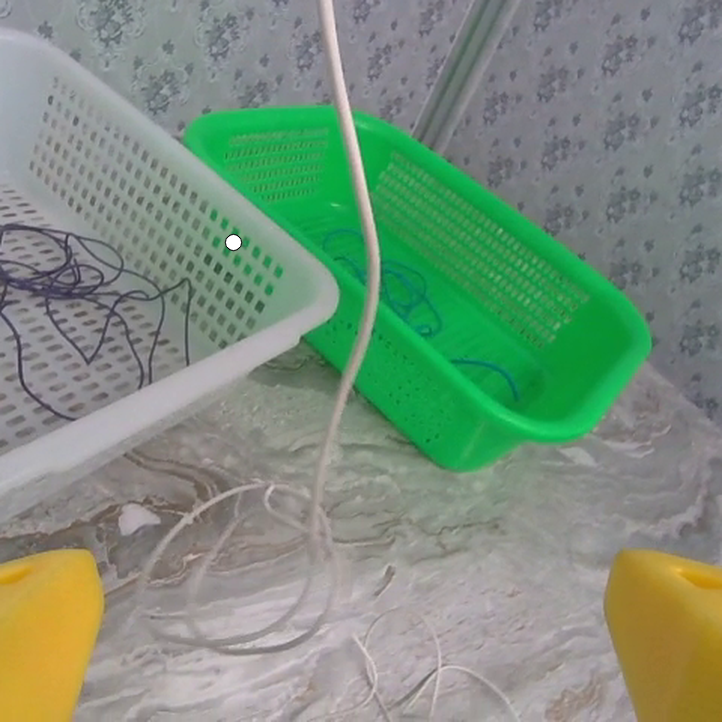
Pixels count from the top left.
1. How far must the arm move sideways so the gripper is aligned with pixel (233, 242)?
It comes to 7.7 centimetres left.
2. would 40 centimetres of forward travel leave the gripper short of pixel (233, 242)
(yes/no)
no
